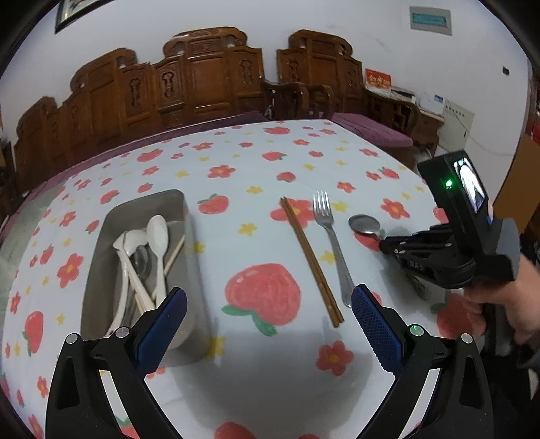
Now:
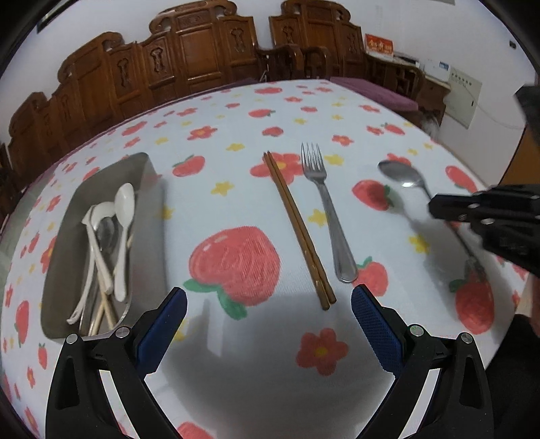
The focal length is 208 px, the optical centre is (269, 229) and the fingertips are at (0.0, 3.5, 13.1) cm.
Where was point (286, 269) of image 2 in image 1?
[305, 298]
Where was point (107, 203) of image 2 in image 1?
[138, 231]
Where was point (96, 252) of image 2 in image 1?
[132, 276]
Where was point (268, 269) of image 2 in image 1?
[292, 298]
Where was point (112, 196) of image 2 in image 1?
[143, 225]
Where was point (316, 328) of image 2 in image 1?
[329, 341]
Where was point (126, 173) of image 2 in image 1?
[157, 205]
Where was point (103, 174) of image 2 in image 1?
[136, 204]
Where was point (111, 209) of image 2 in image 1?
[144, 238]
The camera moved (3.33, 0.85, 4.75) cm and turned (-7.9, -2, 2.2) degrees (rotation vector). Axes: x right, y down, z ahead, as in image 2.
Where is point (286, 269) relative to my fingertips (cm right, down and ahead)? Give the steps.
In image 1: (305, 298)
Lens distortion: too large to triangulate
Depth: about 16.5 cm
Right of the camera = (x - centre x) * depth / focal length = (286 - 269) * 16.5 / 208 = 1.3 cm
Down from the camera = (y - centre y) * depth / focal length = (269 - 229) * 16.5 / 208 = 3.2 cm
Offset = (right, down, depth) - fingertips = (1.3, 3.2, 16.5) - (0.0, 3.5, 13.1) = (1.3, -0.3, 3.4) cm
Between the fingers? no
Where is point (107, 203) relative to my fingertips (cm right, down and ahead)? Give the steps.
In image 1: (138, 231)
Lens distortion: too large to triangulate
Depth: about 20.3 cm
Right of the camera: about -20.6 cm
Down from the camera: about -3.3 cm
Offset = (right, down, depth) - fingertips = (-20.6, -3.3, 20.3) - (0.0, 3.5, 13.1) = (-20.6, -6.8, 7.2) cm
Between the fingers? no
